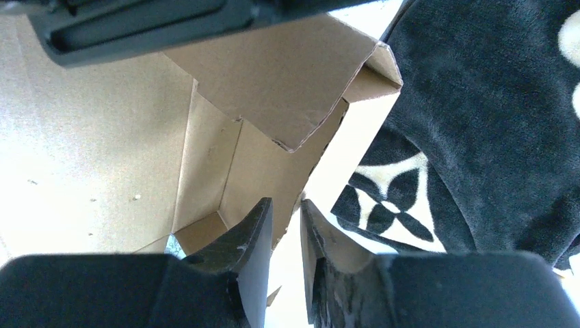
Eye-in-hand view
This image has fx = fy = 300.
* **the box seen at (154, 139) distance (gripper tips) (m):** 0.086
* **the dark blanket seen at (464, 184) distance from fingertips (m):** 0.220
